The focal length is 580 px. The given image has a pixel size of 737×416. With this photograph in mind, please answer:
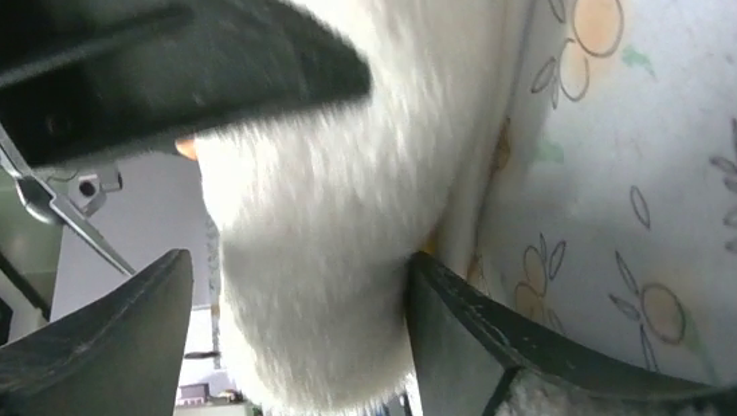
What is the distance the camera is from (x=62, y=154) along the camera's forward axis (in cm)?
12.2

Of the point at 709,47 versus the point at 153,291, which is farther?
the point at 153,291

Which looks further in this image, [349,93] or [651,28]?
[349,93]

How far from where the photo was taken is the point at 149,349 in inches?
3.94

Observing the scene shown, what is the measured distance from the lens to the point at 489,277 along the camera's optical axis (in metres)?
0.144

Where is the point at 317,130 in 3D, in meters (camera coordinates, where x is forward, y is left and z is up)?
(0.110, 0.010, 0.015)

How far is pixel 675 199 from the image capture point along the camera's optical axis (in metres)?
0.079

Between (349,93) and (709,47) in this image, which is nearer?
(709,47)

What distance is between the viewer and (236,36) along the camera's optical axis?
99mm

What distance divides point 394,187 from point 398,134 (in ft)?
0.036

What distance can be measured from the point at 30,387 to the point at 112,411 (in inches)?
0.97

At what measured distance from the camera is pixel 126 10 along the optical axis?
0.101 m

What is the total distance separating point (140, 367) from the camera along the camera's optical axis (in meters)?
0.095

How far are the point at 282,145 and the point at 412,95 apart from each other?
0.087 feet

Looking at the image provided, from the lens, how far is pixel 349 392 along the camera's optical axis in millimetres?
139

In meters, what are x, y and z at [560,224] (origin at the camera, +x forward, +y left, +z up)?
(0.108, -0.034, -0.003)

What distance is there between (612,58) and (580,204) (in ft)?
0.082

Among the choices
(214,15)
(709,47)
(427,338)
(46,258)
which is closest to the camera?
(709,47)

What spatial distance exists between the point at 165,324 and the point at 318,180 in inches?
1.63

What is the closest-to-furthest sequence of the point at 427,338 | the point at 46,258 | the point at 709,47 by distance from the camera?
1. the point at 709,47
2. the point at 427,338
3. the point at 46,258

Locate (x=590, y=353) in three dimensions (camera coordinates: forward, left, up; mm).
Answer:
(85, -30, -20)

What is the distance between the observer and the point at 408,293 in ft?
0.451
